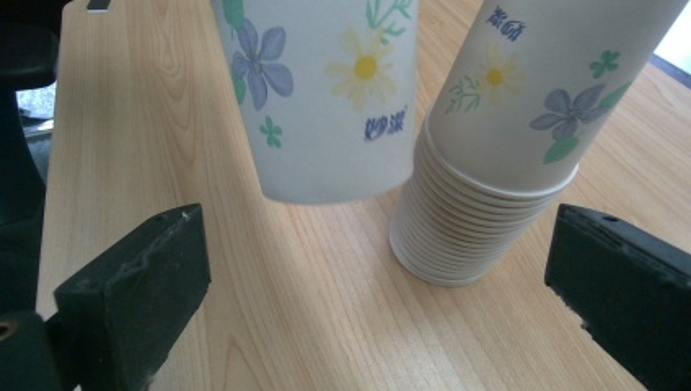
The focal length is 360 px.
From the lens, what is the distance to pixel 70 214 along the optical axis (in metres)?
0.241

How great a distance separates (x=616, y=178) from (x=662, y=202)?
3.5 centimetres

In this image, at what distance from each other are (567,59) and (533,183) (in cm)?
5.2

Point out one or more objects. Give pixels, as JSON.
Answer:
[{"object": "held cup", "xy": [326, 98]}]

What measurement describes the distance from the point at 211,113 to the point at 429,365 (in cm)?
25.9

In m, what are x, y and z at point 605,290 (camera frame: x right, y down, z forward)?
(0.056, 0.021, 0.075)

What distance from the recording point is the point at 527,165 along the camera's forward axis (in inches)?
5.33

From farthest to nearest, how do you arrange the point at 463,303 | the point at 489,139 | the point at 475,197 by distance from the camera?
the point at 463,303 → the point at 475,197 → the point at 489,139

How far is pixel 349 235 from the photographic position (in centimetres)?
24.3

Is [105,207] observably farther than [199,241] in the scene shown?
Yes

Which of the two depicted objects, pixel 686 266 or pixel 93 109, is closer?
pixel 686 266

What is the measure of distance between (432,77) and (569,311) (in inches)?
9.55

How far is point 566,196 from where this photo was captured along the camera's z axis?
27.5cm

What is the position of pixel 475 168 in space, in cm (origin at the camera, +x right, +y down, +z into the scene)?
(5.3, -1.1, 14.5)

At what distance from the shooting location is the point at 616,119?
0.336 meters

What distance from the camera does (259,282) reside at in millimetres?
220

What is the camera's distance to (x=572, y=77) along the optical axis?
109 mm

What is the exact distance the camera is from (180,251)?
0.069m
